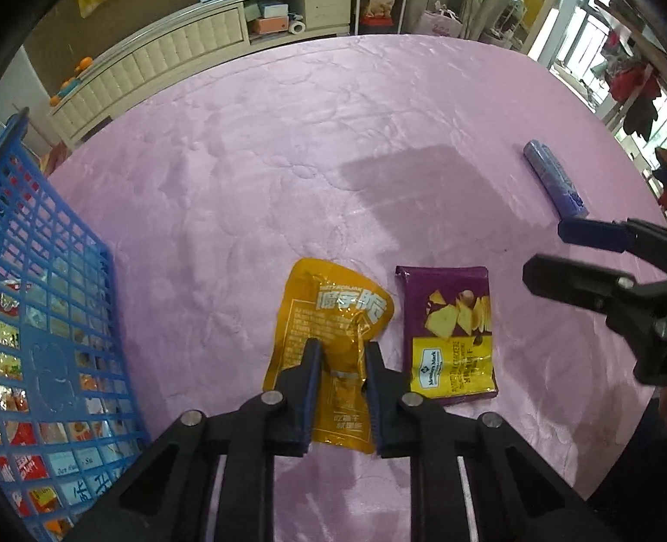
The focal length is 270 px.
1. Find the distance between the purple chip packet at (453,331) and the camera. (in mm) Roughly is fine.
That's 108 millimetres.
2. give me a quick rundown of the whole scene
A black two-finger gripper is at a golden-yellow pouch on a pinkish covered surface, with a purple and yellow packet beside it. A blue plastic basket full of small colourful packets is on the left, and a blue tube-like item lies at the upper right next to part of another black gripper. Cream furniture and assorted clutter are in the background.
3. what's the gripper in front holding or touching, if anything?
Its two fingers are around a golden-yellow pouch with white printing.
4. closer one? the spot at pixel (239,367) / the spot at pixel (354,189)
the spot at pixel (239,367)
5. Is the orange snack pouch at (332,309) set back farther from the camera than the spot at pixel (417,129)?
No.
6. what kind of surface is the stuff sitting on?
It's a wrinkled, pinkish-purple covered surface.
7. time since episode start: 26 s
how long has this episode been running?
26 seconds
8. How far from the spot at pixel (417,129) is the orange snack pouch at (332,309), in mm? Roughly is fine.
About 143 millimetres, straight-line.
